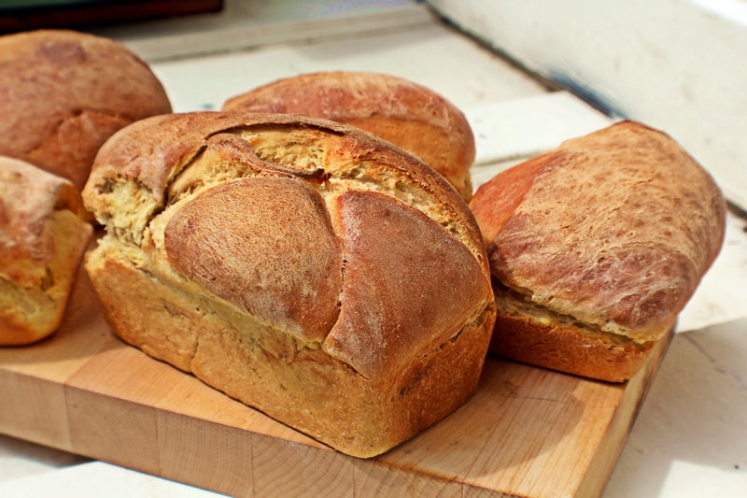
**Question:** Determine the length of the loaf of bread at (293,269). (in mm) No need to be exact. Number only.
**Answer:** 220

